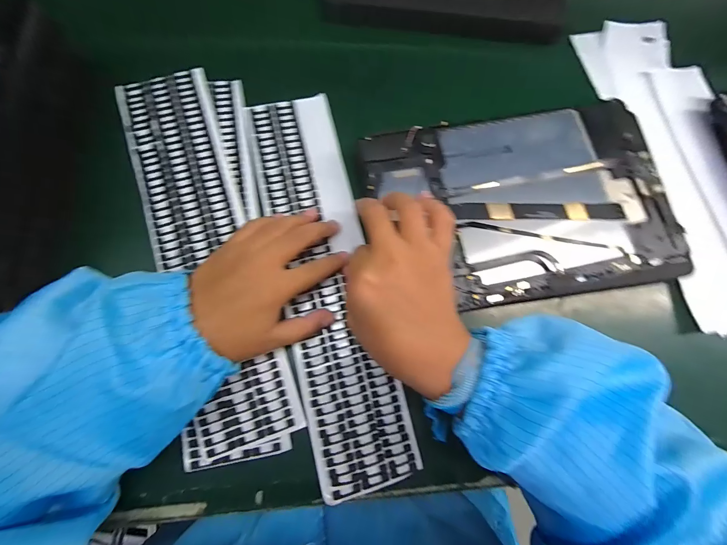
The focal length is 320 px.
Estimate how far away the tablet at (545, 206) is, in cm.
25.2
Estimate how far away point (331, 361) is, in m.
0.249
